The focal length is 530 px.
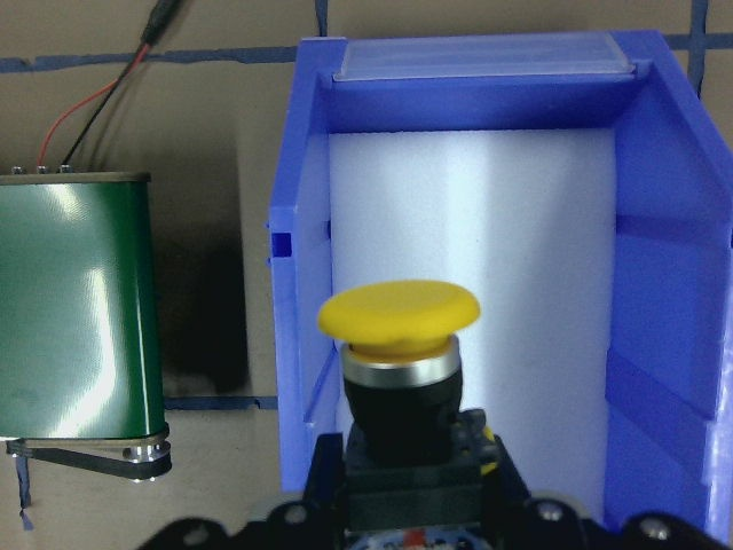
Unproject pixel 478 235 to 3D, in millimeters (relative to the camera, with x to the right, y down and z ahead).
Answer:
(67, -24, 328)

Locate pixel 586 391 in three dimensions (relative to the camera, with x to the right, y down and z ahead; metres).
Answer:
(0.138, 0.073, 0.336)

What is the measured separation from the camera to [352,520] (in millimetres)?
129

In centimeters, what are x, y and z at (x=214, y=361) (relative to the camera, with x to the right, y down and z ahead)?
(-11.0, 6.2, 37.9)

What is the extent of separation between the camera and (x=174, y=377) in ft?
1.256

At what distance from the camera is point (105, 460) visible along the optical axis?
1.057 ft

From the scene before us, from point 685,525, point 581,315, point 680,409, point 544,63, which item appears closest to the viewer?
point 685,525

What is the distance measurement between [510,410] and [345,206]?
167 mm

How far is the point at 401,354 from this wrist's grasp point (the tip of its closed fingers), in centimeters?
5.1

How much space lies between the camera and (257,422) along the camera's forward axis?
385 millimetres

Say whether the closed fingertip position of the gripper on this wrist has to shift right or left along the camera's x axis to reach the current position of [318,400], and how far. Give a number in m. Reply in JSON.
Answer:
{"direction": "left", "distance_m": 0.037}

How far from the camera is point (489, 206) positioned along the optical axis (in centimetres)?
32.5

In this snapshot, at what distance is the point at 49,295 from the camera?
12.01 inches

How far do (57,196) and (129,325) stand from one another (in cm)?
8.2

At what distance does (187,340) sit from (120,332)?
0.244ft

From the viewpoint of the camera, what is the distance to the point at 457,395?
0.136 meters

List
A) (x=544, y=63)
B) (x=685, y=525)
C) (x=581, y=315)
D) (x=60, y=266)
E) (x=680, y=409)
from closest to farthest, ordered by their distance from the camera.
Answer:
(x=685, y=525), (x=680, y=409), (x=544, y=63), (x=60, y=266), (x=581, y=315)

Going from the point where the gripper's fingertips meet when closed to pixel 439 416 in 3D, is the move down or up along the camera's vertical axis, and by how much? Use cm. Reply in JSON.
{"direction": "up", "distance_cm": 2.3}

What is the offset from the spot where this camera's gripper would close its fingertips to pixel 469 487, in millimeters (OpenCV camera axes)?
(12, -6, -32)

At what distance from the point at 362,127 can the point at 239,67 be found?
0.329ft

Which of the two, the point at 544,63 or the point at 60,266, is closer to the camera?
the point at 544,63

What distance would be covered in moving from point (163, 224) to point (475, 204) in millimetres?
212

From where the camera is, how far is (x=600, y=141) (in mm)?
317

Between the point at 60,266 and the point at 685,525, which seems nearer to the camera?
the point at 685,525

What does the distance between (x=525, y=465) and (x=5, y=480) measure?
15.09 inches

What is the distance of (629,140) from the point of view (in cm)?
30.0

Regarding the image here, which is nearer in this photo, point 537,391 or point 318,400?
point 318,400
